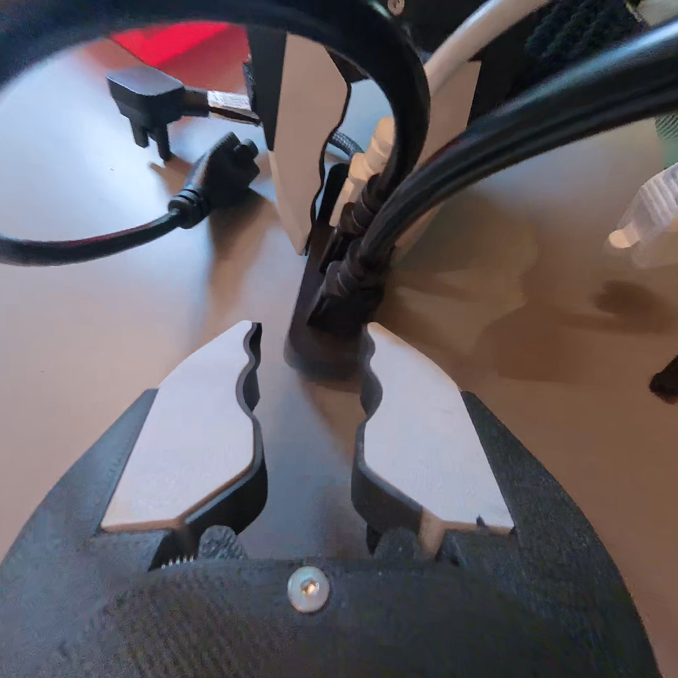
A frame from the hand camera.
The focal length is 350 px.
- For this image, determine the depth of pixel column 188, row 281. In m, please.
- In camera coordinates, pixel column 188, row 281 has a depth of 0.193 m.
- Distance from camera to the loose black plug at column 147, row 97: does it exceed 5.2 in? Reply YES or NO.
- YES.
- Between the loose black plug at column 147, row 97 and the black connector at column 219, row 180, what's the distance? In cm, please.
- The loose black plug at column 147, row 97 and the black connector at column 219, row 180 sit about 5.7 cm from each other.
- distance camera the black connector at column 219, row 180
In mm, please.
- Relative to the camera, the black connector at column 219, row 180 sits at a depth of 197 mm.
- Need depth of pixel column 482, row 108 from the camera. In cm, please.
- Looking through the camera, pixel column 482, row 108 is about 15.1 cm away.
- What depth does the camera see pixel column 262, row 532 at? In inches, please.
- From the viewpoint of this photo, pixel column 262, row 532 is 5.7 in away.
